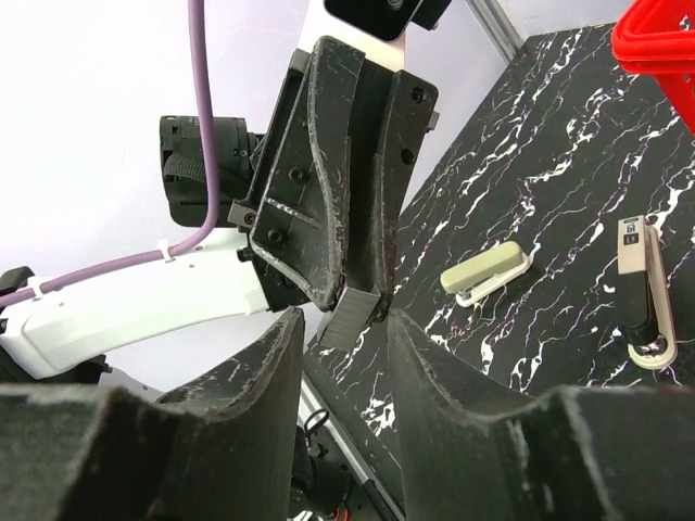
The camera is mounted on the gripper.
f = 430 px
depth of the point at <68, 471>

I'd say 0.030 m.

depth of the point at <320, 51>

I'd say 0.178 m.

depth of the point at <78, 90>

I'd say 0.560 m.

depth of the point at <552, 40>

I'd say 0.726 m.

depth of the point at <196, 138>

I'd say 0.259 m.

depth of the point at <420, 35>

I'd say 0.732 m.

